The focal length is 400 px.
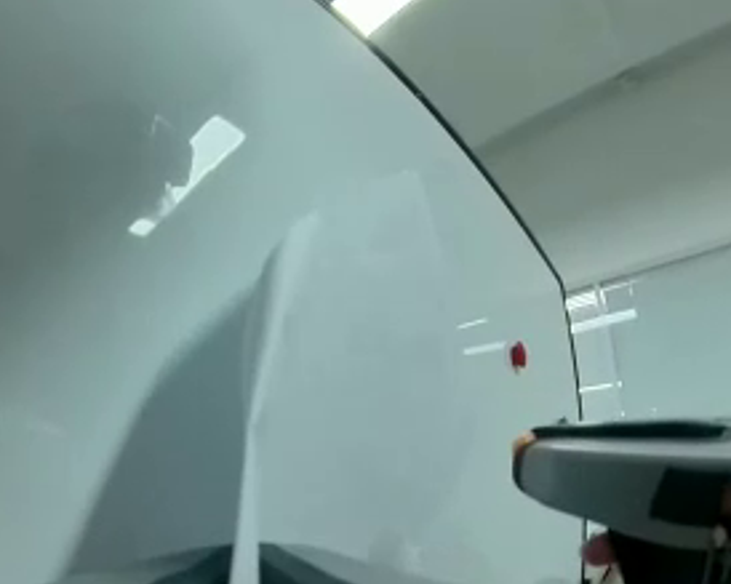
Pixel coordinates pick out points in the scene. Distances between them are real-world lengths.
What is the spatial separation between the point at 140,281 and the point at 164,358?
0.03 metres

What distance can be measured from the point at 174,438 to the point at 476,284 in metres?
0.34

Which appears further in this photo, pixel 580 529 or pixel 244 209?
pixel 580 529

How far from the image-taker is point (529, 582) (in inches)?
14.59

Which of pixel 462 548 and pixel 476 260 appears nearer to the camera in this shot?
pixel 462 548

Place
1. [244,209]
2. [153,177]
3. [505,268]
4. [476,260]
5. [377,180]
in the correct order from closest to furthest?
[153,177]
[244,209]
[377,180]
[476,260]
[505,268]

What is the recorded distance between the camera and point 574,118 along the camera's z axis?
8.108ft

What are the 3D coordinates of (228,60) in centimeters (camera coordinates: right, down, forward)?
(-7.3, -14.1, 21.7)

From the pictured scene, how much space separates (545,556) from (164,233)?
530 mm

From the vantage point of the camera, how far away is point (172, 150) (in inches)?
6.47

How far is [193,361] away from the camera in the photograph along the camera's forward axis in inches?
5.57

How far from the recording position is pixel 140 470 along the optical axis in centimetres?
11.1

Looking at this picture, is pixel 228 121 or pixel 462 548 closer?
pixel 228 121

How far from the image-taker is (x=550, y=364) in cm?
59.8

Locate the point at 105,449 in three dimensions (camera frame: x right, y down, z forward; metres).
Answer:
(-0.082, 0.050, 0.104)

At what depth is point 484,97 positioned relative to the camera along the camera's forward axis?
2.36 meters

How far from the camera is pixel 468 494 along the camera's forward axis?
11.53 inches

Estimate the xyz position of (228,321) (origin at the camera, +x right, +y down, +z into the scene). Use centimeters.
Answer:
(-5.7, 1.2, 16.1)

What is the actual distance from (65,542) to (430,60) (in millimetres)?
2499

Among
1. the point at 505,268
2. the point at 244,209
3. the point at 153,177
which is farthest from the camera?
the point at 505,268

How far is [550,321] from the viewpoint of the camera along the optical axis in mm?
667

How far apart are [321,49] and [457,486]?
358 mm

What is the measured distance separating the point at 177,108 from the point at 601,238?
8.179 ft
